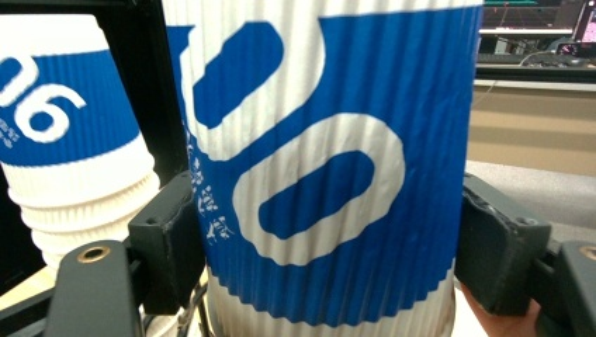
The point at (582, 89) — depth? [metres] Round it. Just the number.
Answer:
1.2
Depth estimate for the point at (110, 226), please. [metres] Round it. Just the number.
Answer:
0.2
In this image, is the single cup at pixel (331, 174) over 0.1 m away from the camera? True or false?
Answer:
false
I want to know how far the point at (551, 131) is from the camera. [metres] Round it. Just the number.
Answer:
1.3
Depth reading at the point at (568, 125)? [metres] Round it. Just the number.
Answer:
1.2
